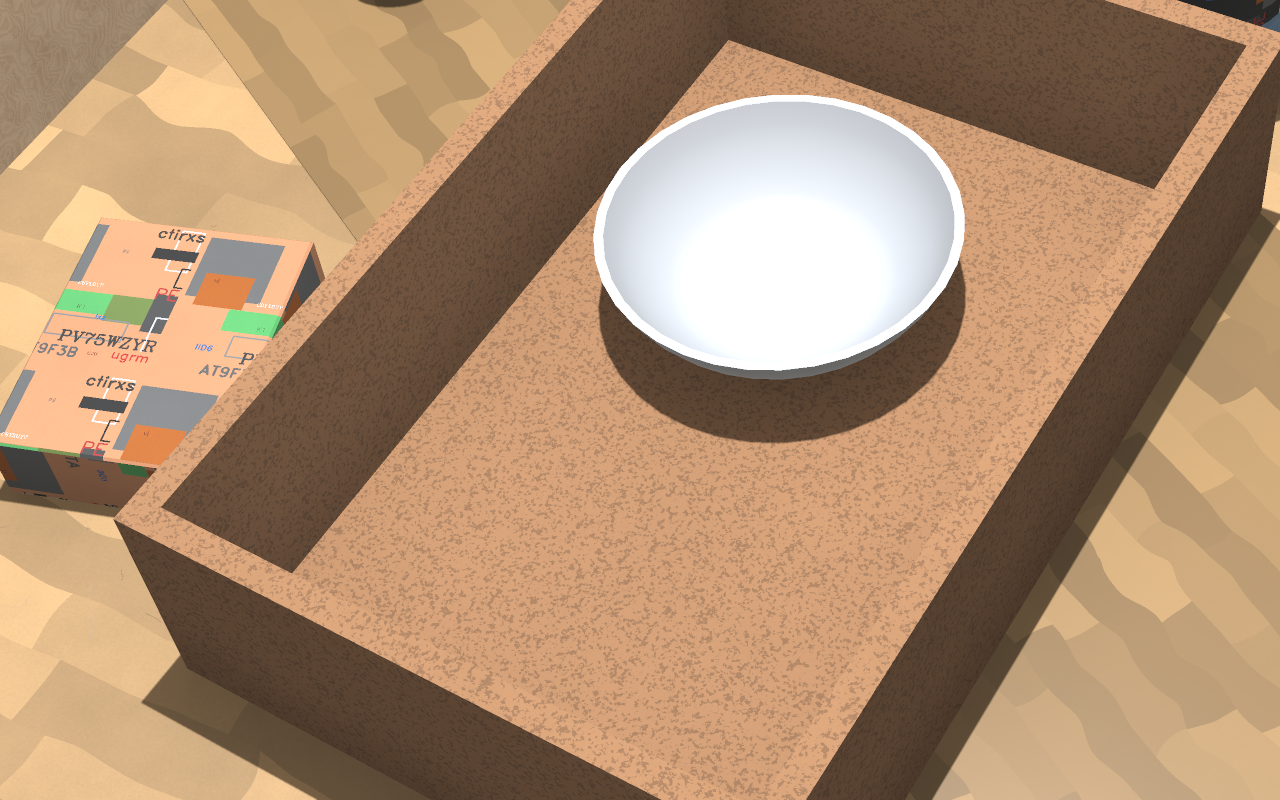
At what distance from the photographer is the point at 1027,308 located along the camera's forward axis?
70.7cm

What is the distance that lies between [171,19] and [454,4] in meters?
0.105

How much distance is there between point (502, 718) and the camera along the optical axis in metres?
0.553

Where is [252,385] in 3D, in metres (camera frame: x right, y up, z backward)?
(-0.106, 0.004, -0.626)

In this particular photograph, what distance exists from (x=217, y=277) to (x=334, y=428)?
8.5 centimetres

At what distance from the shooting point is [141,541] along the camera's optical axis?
0.604 metres

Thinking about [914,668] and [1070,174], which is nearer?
[914,668]

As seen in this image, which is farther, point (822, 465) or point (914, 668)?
point (822, 465)

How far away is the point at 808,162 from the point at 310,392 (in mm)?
187

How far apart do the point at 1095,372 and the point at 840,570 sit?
94mm

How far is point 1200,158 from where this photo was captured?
0.641 m

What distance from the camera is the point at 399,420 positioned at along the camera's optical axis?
696 mm

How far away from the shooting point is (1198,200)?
646mm

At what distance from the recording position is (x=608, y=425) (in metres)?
0.696

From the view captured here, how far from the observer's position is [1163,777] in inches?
23.92

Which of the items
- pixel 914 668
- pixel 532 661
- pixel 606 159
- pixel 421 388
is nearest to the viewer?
pixel 914 668

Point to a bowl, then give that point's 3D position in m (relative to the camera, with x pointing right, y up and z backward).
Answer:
(779, 235), at (0.044, 0.052, -0.731)

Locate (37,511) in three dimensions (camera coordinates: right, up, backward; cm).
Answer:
(-18.5, -3.4, -70.4)
